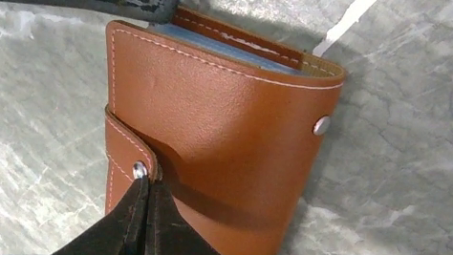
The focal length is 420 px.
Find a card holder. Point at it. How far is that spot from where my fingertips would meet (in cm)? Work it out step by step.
Where the fingertips would meet: at (150, 187), depth ≈ 14.9 cm
Card holder: at (225, 98), depth ≈ 11.8 cm
Ahead = object depth - fingertip depth = 11.8 - 14.9 = -3.1 cm
Right of the fingertips ≈ 2.3 cm
Down from the fingertips ≈ -2.9 cm
Total distance = sqrt(ahead^2 + right^2 + down^2) = sqrt((-3.1)^2 + 2.3^2 + (-2.9)^2) = 4.8 cm
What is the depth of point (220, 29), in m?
0.137
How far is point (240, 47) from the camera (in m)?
0.135
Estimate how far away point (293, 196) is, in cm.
13.0
